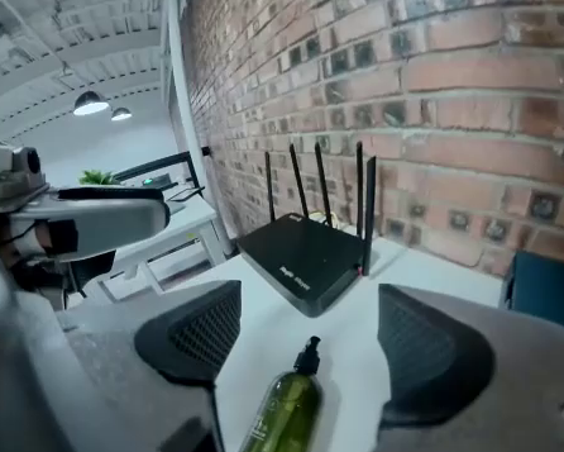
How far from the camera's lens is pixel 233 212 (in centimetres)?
161.5

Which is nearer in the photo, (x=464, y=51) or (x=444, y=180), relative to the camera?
(x=464, y=51)

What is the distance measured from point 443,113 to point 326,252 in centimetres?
30.3

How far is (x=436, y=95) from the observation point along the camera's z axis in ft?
0.607

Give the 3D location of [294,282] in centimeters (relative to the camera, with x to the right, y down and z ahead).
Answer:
(1.8, 8.9, 30.0)

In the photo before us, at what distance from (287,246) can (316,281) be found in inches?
4.41

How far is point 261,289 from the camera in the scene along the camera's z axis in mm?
363

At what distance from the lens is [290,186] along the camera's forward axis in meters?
0.661

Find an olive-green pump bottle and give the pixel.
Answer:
(280, 431)

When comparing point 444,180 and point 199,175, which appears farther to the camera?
point 199,175

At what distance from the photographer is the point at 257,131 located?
0.696m

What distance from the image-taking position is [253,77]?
56.3 centimetres

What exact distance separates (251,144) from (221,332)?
2.690 feet

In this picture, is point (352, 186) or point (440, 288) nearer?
point (440, 288)

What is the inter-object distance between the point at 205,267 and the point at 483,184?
2.058 metres

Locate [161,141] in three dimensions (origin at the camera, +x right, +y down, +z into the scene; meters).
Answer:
(-3.573, -2.281, 4.797)

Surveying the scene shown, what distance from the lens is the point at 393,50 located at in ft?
0.641

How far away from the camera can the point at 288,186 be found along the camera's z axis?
66.5 centimetres
